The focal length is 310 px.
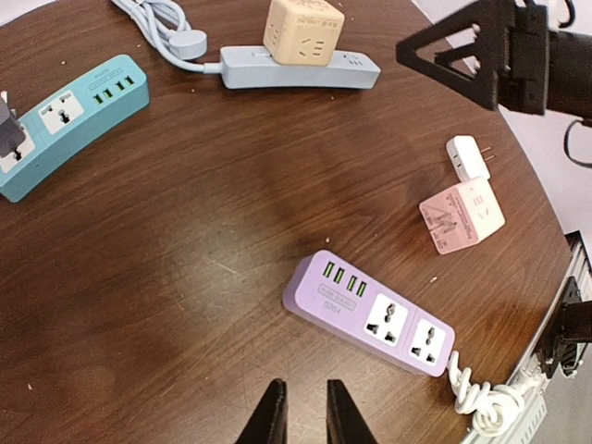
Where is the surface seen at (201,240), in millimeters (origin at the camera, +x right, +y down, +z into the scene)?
(-80, 7, 235)

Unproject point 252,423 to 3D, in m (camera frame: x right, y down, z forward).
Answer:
(-0.013, 0.047, 0.066)

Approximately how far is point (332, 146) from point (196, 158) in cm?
13.3

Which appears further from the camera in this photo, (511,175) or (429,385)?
(511,175)

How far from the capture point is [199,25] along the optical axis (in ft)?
0.960

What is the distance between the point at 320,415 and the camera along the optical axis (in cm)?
22.7

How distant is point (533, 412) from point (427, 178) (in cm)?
36.9

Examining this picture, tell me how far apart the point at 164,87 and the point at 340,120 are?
0.185m

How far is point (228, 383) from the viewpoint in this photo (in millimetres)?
212

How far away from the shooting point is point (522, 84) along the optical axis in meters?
0.129

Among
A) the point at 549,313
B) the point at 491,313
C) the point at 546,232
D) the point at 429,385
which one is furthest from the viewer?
the point at 546,232

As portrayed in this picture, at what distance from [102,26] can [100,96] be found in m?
0.145

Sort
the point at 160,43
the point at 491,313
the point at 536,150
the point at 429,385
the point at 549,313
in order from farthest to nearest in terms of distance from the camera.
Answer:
the point at 536,150 > the point at 549,313 > the point at 491,313 > the point at 429,385 > the point at 160,43

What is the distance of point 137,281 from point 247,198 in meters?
0.112

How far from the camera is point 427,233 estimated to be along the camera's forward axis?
31.6 cm

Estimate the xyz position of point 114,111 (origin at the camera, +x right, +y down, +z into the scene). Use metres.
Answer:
(-0.160, -0.101, 0.217)

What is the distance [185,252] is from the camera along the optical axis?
0.228 m

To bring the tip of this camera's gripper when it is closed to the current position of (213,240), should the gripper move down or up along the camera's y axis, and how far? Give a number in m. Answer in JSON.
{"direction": "up", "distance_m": 0.046}

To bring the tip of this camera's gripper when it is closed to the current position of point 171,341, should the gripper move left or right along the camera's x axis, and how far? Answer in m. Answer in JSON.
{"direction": "left", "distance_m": 0.099}

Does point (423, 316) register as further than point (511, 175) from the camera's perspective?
No

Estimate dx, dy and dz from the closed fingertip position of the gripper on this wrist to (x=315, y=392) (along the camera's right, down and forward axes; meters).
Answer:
(0.009, 0.079, 0.139)

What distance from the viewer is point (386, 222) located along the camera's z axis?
0.300 metres

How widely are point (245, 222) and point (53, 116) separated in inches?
7.50

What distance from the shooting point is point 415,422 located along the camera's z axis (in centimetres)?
25.3

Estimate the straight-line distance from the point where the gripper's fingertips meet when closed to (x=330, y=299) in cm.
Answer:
13.4

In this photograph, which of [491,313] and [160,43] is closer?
[160,43]

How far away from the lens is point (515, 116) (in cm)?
45.3
